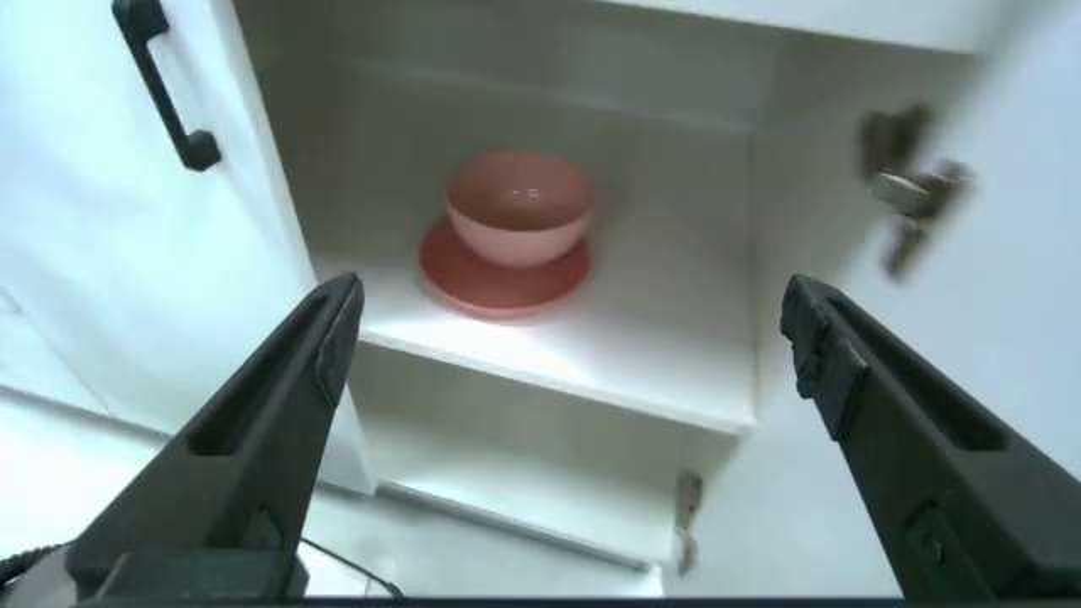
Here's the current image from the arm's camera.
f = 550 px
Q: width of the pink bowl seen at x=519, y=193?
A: Approximately 129mm.
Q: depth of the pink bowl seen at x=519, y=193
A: Approximately 561mm.
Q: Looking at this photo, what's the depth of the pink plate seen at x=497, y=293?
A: Approximately 493mm.
